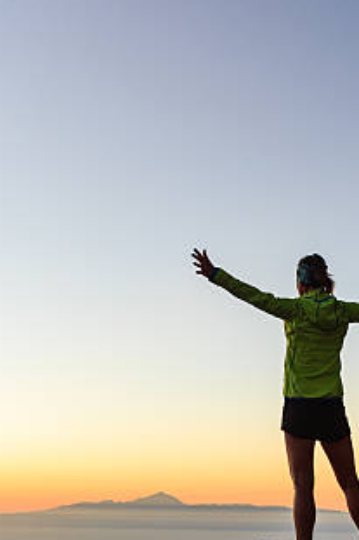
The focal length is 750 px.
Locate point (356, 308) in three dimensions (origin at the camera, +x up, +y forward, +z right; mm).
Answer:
(-380, 7254, 1698)

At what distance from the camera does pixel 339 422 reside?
7.07 m

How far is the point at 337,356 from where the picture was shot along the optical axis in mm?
7324

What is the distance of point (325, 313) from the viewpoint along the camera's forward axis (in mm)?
7216

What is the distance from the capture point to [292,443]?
7.14 meters

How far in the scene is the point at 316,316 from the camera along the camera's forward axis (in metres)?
7.22

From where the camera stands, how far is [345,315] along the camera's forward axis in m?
7.27

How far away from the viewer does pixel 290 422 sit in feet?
23.5

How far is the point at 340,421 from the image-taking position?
23.3 feet

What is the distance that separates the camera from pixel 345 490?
23.2 feet
